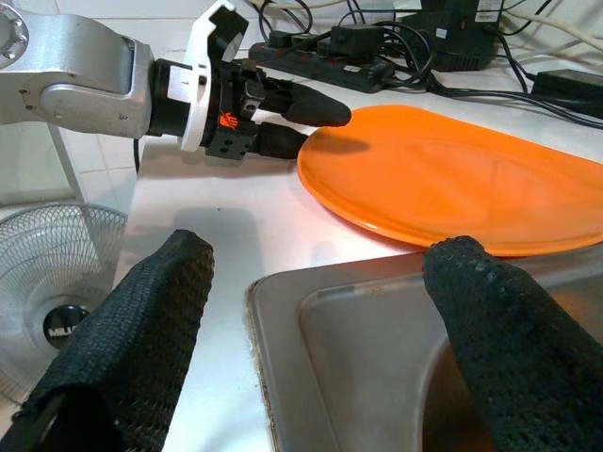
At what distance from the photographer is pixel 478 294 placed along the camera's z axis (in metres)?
0.078

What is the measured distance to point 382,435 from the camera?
12.3 centimetres

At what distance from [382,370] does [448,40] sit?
0.571m

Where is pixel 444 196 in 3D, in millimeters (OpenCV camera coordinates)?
(100, -18, 262)

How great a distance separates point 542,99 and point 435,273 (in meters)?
0.458

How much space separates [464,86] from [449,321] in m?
0.521

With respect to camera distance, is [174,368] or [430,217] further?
[430,217]

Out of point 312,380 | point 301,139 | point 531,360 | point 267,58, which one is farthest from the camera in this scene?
point 267,58

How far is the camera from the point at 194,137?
0.248 meters

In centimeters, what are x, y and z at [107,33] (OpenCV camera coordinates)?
(-11.8, -11.5, 22.6)

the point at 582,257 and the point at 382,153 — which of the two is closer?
the point at 582,257

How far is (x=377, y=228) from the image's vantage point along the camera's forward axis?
21.7 centimetres

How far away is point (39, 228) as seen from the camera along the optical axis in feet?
2.200

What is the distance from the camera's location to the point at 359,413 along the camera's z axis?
0.128 metres

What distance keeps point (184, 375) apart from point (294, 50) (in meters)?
0.566

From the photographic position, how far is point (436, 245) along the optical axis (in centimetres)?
9.8

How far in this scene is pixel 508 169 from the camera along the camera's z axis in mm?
299

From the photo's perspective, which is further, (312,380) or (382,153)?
(382,153)

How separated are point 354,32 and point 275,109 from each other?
0.276 m

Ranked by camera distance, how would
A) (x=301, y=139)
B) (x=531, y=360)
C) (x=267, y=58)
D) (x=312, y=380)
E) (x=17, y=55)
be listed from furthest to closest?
(x=267, y=58), (x=301, y=139), (x=17, y=55), (x=312, y=380), (x=531, y=360)

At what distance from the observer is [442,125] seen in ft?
1.167

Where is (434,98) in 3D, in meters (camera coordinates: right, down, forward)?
(0.169, -0.157, 0.475)
